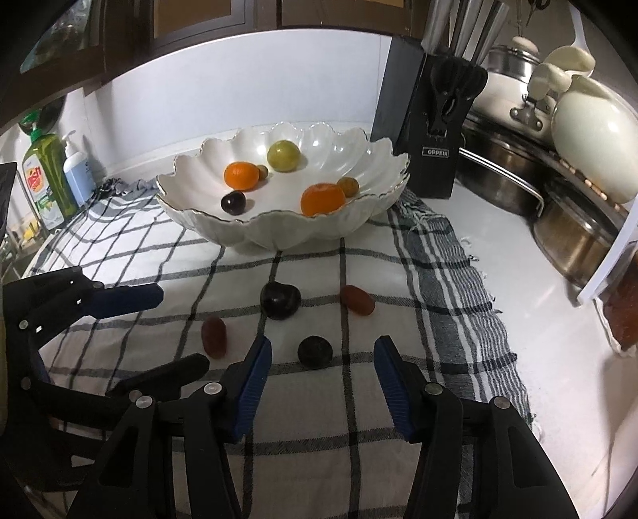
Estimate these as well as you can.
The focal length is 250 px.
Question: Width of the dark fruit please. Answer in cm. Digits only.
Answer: 2.2

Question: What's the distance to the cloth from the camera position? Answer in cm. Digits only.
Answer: 13.4

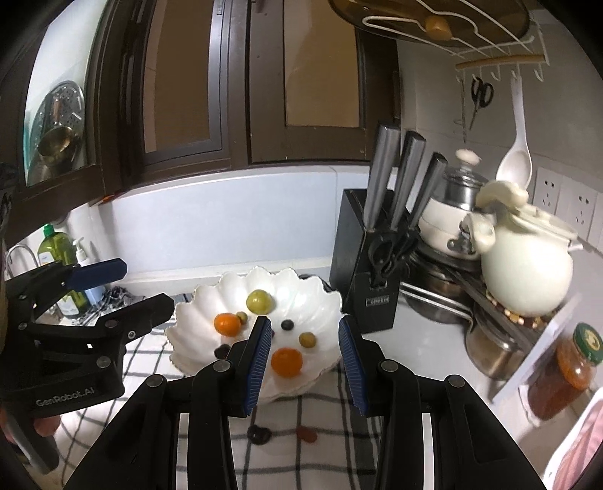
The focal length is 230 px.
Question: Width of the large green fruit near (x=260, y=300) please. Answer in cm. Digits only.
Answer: 5.1

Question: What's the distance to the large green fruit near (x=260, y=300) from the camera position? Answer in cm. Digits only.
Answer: 40.6

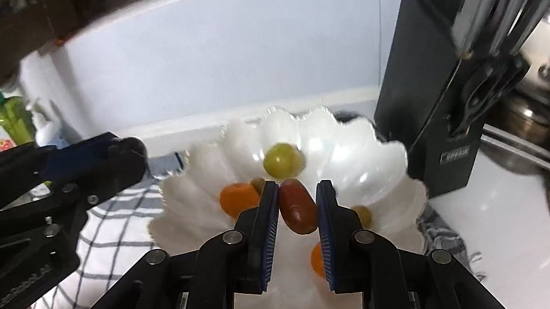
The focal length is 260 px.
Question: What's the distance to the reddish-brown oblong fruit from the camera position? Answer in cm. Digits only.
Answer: 11.4

